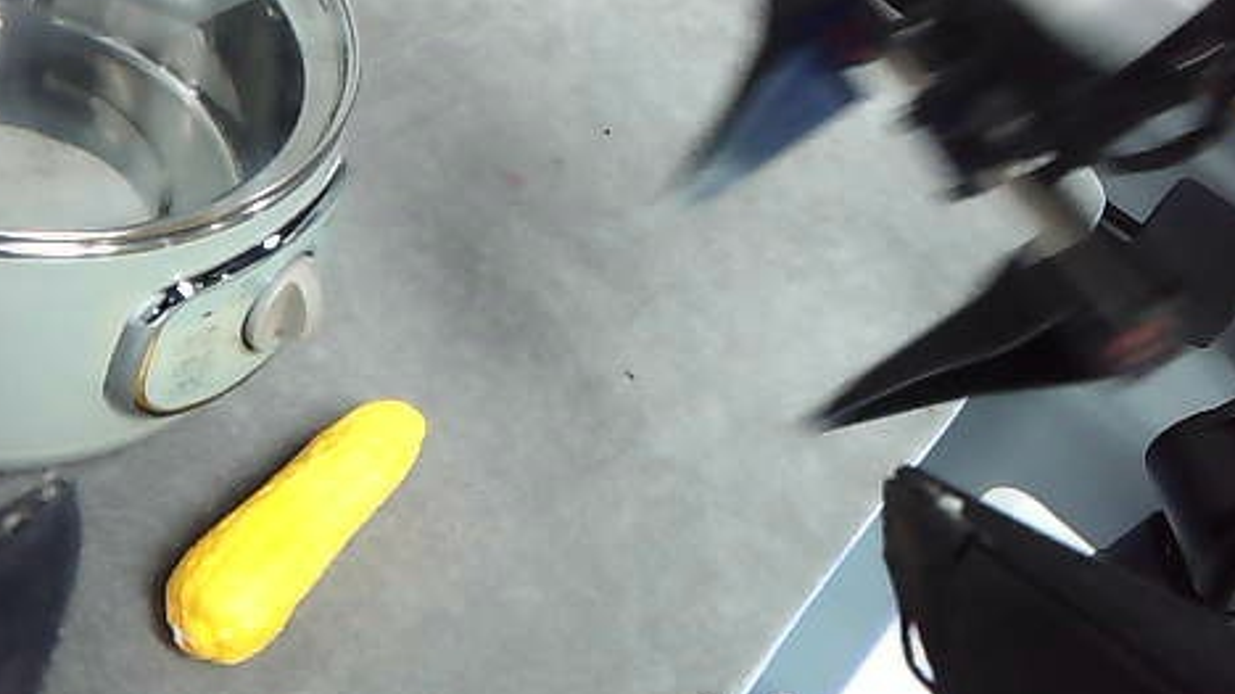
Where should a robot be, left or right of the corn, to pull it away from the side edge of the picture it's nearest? right
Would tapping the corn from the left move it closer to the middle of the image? yes
